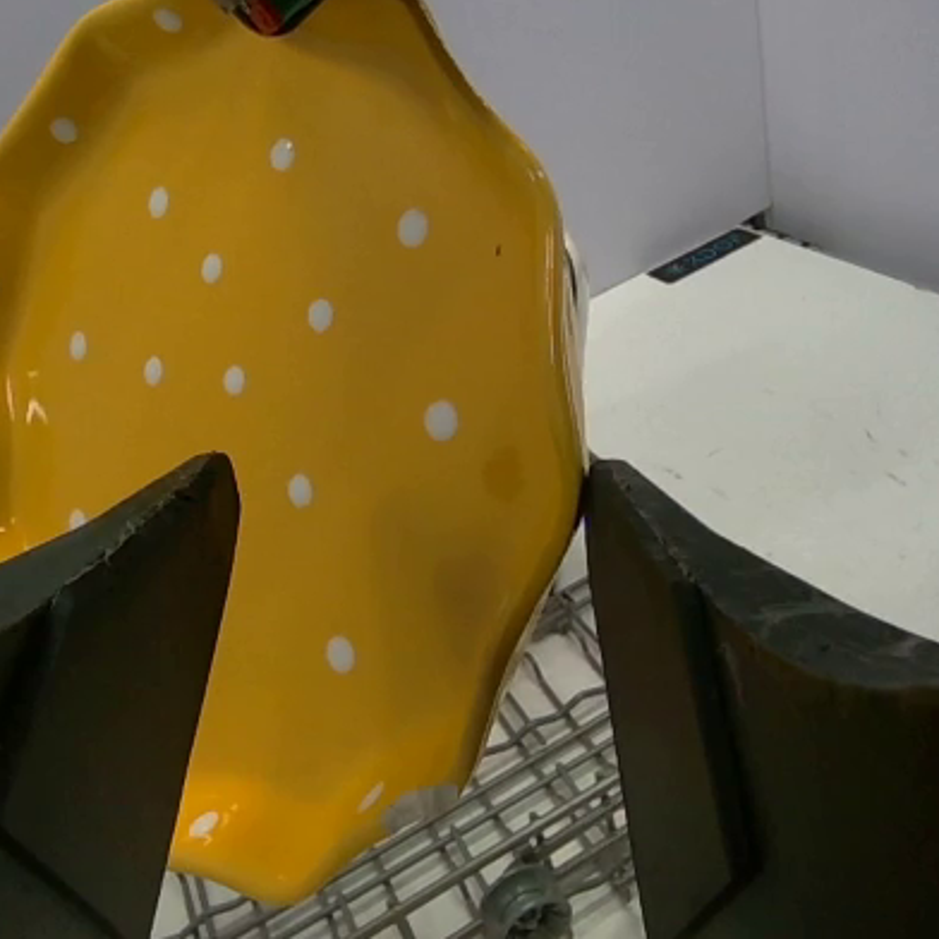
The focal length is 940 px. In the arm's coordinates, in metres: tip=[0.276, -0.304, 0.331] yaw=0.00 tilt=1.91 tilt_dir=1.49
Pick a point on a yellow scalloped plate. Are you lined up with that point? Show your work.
Yellow scalloped plate: at (279, 255)
Spot straight below the gripper: (405, 478)
Error right in the image ~ -0.027 m
Error up in the image ~ 0.065 m
Image right, in the arm's axes = (cos(yaw), sin(yaw)) = (cos(0.00), sin(0.00)) = (1.000, 0.000)
Image up, in the arm's axes = (-sin(yaw), cos(yaw)) = (0.000, 1.000)
Move = error right * image right + error up * image up = -0.027 * (1.000, 0.000) + 0.065 * (0.000, 1.000) = (-0.027, 0.065) m
Goal = tip + move = (0.276, -0.304) + (-0.027, 0.065) = (0.249, -0.239) m
Distance to move = sqrt((-0.027)**2 + 0.065**2) = 0.070 m
Lined up (within 0.02 m)? 0.070 >= 0.02, so no
